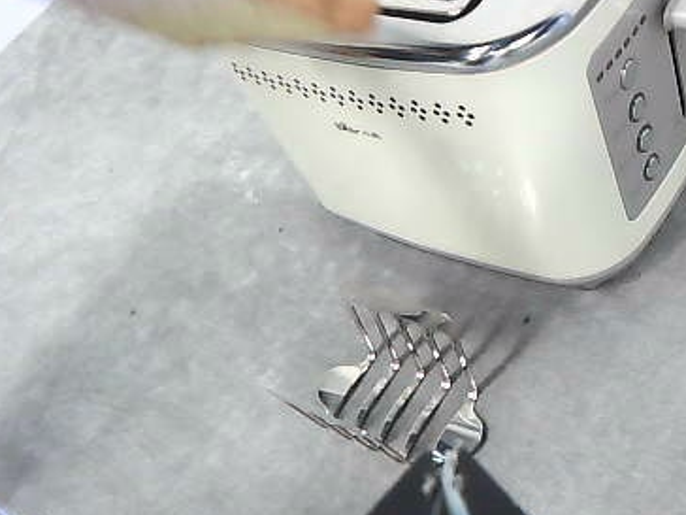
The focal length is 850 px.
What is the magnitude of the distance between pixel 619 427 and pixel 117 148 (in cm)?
52.4

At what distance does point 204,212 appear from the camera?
0.67 meters

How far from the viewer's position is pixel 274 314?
565mm

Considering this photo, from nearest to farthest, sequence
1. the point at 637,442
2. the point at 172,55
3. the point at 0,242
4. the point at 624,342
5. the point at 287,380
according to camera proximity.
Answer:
the point at 637,442
the point at 624,342
the point at 287,380
the point at 0,242
the point at 172,55

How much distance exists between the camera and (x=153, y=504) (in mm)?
509

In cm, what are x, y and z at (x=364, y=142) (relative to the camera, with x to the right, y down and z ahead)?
(1.2, -6.1, 45.5)

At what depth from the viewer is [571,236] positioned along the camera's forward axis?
1.389ft

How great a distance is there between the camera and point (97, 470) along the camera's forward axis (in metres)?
0.55

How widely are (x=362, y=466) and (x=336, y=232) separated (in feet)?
0.60

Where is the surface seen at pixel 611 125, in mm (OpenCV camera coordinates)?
(124, -61, 386)

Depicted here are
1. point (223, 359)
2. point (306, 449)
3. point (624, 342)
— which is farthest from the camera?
point (223, 359)

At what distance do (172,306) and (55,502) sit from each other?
0.15 meters

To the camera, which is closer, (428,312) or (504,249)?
(504,249)

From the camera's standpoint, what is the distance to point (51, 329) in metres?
0.65

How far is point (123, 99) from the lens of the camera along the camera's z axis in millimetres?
822

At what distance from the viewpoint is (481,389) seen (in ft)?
1.50

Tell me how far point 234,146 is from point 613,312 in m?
0.36

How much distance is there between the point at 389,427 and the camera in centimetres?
46.7

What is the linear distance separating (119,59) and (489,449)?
602mm

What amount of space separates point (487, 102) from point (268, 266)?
0.27 m

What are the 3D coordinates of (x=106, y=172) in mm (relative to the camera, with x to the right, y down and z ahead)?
(-198, -71, 757)

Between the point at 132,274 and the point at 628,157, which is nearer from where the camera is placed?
the point at 628,157
